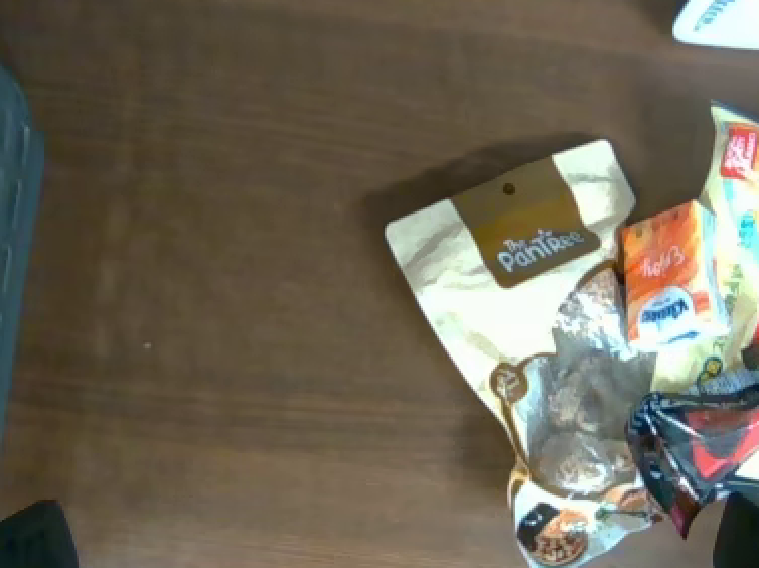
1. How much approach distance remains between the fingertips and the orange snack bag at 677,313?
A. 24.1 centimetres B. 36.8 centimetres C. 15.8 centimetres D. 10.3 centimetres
A.
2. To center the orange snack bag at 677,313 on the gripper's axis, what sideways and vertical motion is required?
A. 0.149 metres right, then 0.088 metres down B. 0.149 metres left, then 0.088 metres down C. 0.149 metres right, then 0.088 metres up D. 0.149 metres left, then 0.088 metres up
A.
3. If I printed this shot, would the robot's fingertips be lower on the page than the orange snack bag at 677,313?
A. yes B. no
A.
